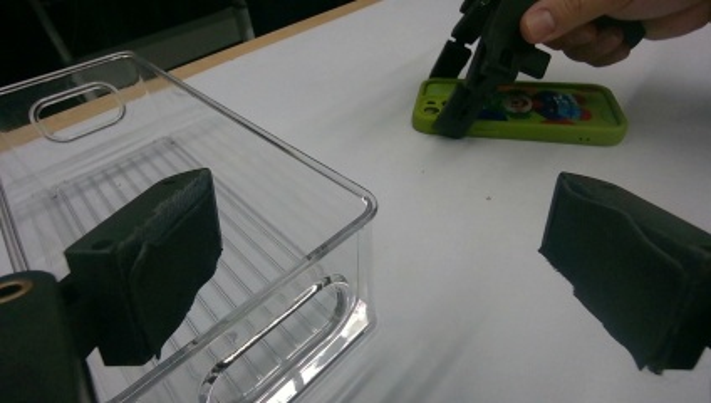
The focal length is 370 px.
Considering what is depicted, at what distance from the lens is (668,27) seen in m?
0.231

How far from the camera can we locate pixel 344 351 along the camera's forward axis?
0.161 metres

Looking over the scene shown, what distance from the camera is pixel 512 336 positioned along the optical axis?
6.36 inches

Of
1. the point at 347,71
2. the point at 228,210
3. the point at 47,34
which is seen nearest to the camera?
the point at 228,210

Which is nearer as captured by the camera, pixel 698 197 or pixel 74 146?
pixel 698 197

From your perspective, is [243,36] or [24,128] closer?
[24,128]

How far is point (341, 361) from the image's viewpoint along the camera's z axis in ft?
0.520

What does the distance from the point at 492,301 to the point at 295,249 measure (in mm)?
108

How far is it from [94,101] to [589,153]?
354 mm

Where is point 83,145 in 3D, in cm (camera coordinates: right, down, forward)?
(-20.7, -4.3, 27.4)

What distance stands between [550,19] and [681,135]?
14.7cm

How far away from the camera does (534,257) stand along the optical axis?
0.192m

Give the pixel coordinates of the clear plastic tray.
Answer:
[255, 235]

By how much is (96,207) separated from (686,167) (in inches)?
15.60

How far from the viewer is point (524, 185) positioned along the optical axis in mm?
234

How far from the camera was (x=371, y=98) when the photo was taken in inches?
13.37

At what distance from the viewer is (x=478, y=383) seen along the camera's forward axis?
0.484 feet

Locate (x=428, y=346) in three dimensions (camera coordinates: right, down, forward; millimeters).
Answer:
(32, 64, 161)
